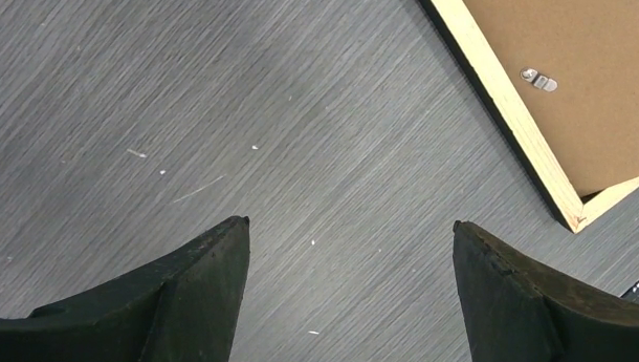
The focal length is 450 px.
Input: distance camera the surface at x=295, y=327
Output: approximately 318 millimetres
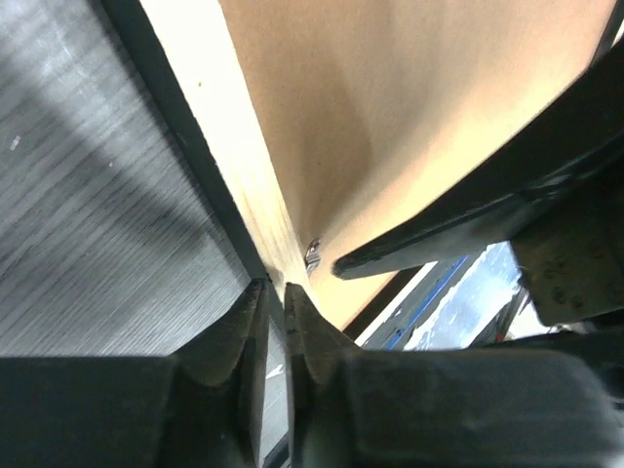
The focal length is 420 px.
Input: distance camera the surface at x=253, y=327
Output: approximately 104 millimetres
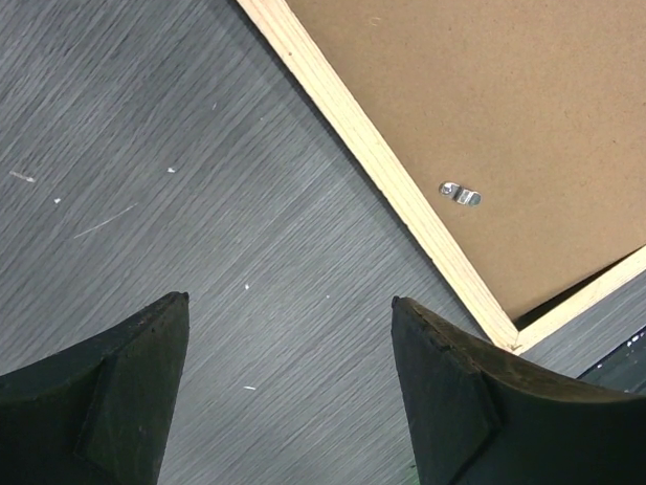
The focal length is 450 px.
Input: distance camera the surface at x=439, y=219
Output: approximately 233 millimetres
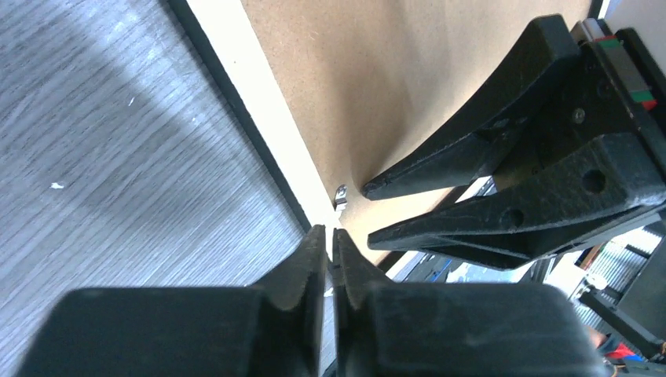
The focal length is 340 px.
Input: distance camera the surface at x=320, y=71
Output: approximately 151 millimetres
